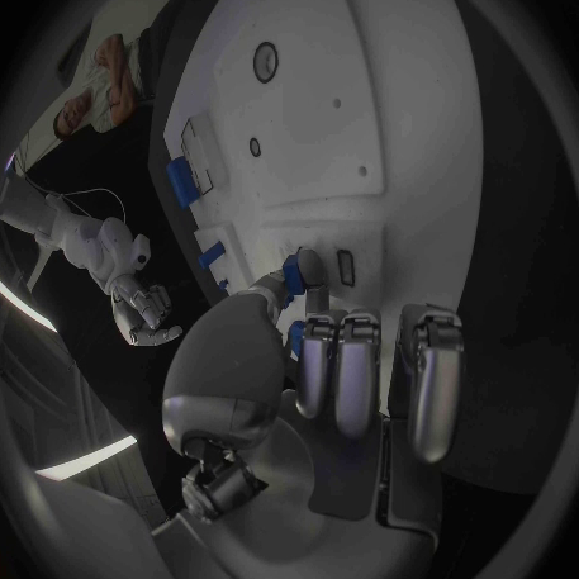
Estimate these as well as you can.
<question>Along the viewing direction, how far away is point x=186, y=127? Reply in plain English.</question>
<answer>Along the camera's viewing axis, point x=186, y=127 is 5 inches out.</answer>
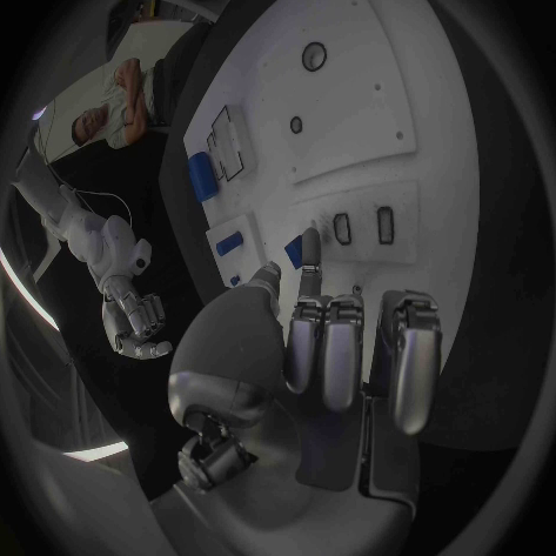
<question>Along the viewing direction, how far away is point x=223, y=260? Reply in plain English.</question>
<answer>Along the camera's viewing axis, point x=223, y=260 is 11 inches out.</answer>
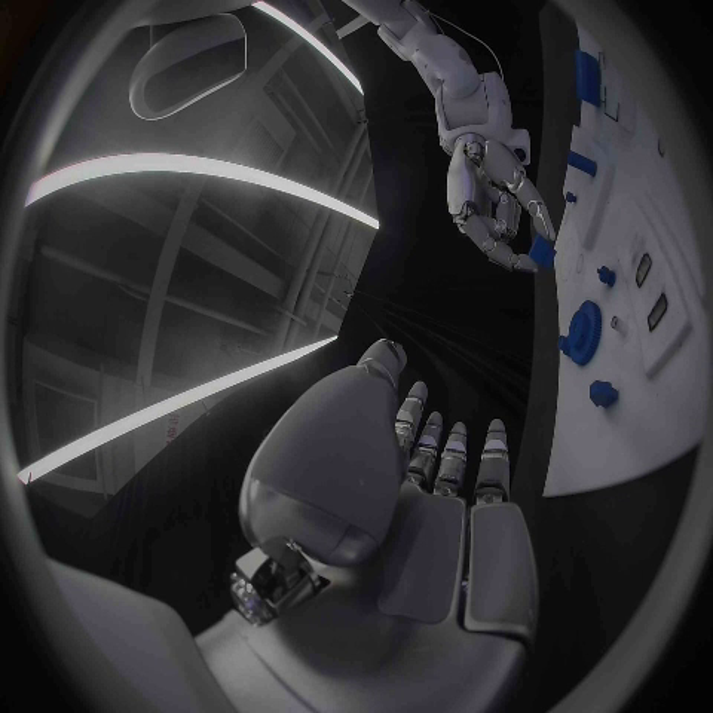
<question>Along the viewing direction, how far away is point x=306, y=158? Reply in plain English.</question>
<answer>Along the camera's viewing axis, point x=306, y=158 is 88 inches out.</answer>
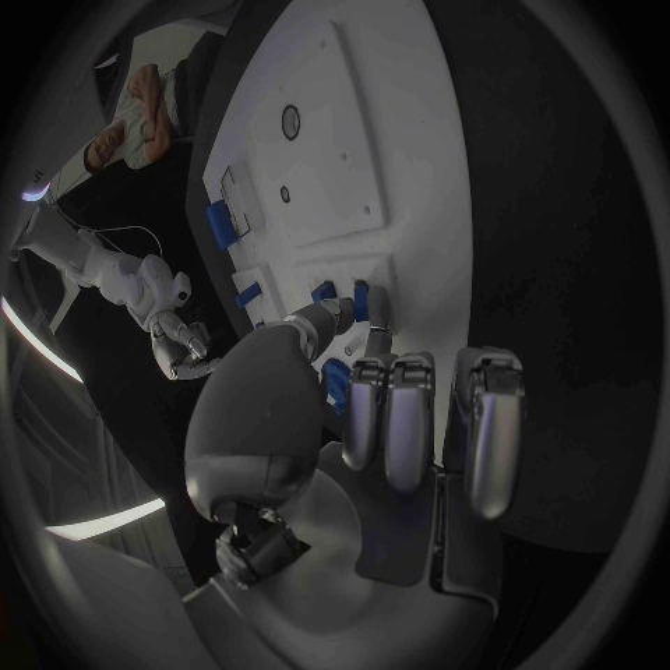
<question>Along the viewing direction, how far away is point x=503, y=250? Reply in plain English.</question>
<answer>Along the camera's viewing axis, point x=503, y=250 is 3 inches out.</answer>
